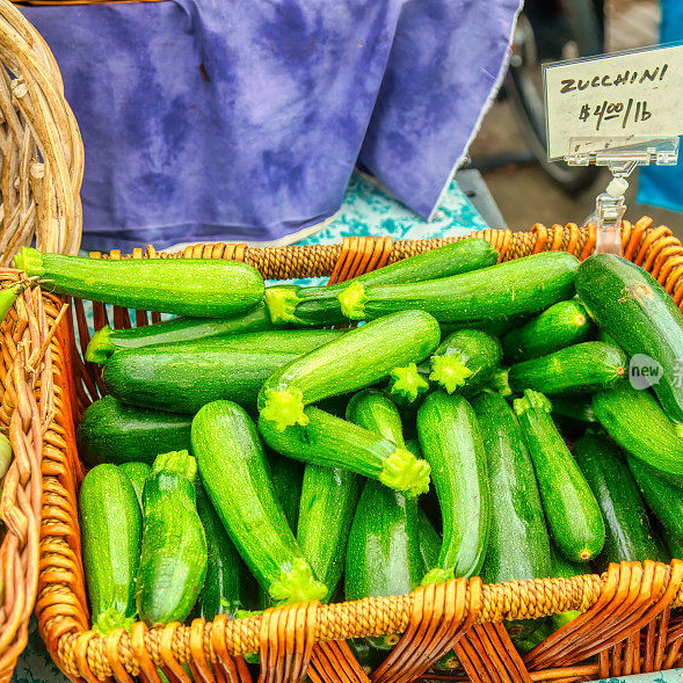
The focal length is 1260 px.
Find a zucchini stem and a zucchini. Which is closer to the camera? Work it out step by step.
Zucchini stem: at (297, 586), depth ≈ 80.9 cm
Zucchini: at (152, 282), depth ≈ 95.2 cm
Comparison: 80.9 < 95.2
Answer: zucchini stem
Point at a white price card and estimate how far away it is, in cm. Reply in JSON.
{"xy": [618, 100], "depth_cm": 98.9}
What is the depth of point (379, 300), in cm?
96.0
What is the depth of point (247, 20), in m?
1.17
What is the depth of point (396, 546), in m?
0.85
